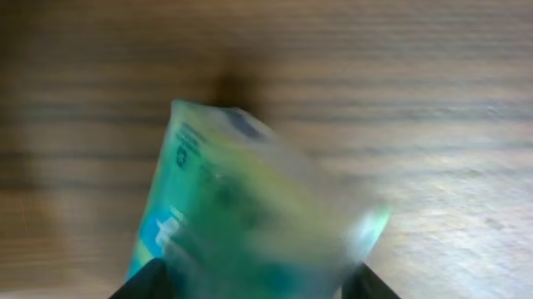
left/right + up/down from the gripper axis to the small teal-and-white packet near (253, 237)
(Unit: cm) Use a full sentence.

The end effector points straight at the small teal-and-white packet near (253, 237) after shifting 0.1 cm right and 1.7 cm up.

